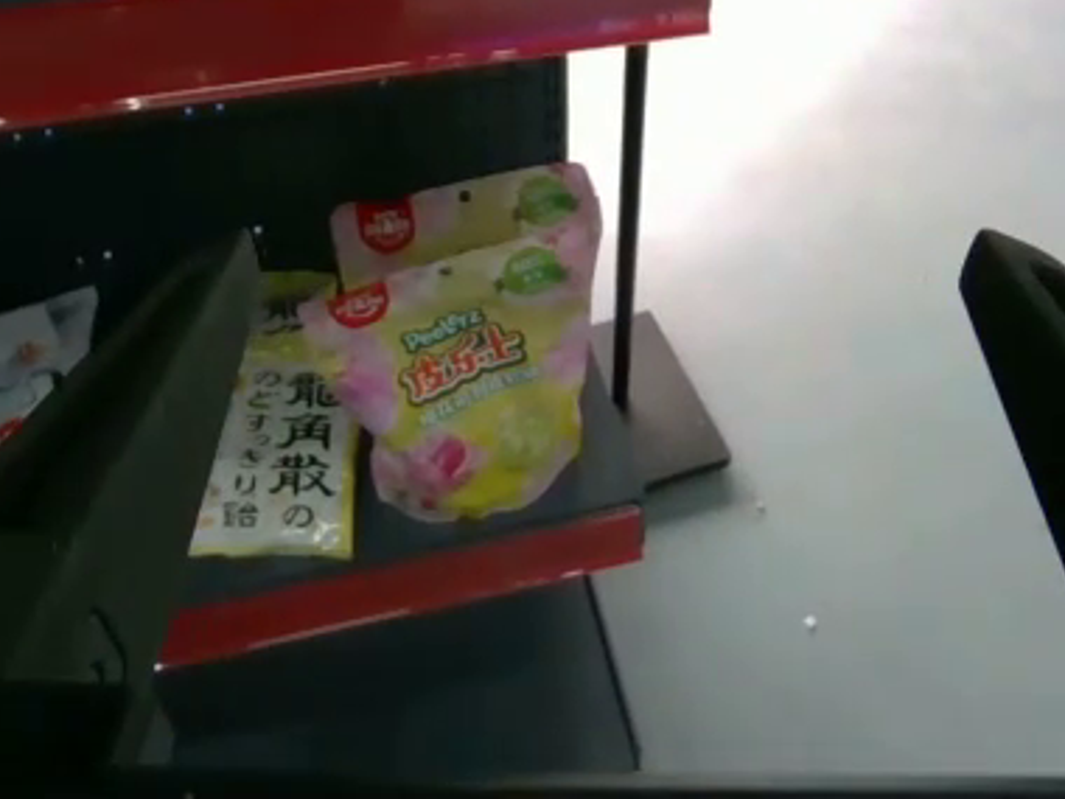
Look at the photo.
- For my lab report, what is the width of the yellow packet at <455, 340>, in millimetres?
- About 155 mm.
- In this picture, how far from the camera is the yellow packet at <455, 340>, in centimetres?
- About 58.3 cm.
